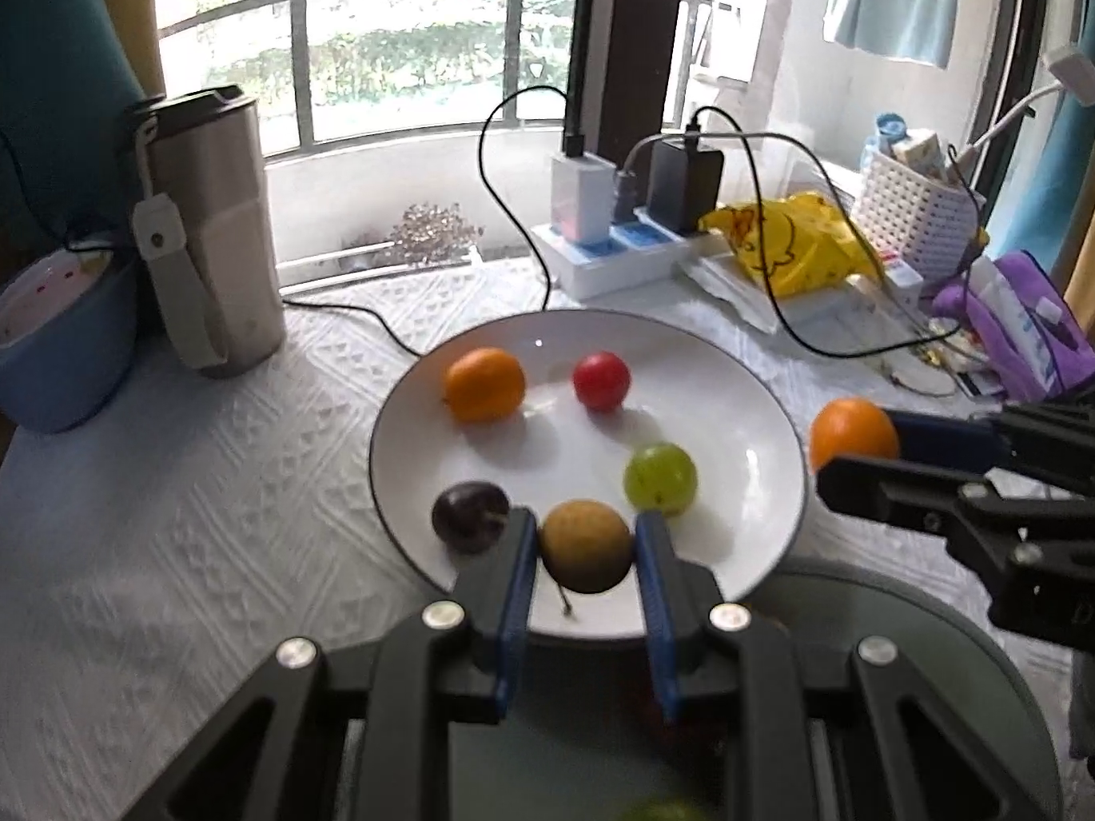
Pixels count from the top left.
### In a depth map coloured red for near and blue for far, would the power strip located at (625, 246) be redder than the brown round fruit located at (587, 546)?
no

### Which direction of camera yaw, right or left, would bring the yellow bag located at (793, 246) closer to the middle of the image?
right

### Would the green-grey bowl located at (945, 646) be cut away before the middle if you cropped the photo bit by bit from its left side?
no

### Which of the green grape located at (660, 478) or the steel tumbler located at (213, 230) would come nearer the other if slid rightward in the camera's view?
the steel tumbler

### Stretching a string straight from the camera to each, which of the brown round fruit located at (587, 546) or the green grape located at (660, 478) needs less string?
the brown round fruit

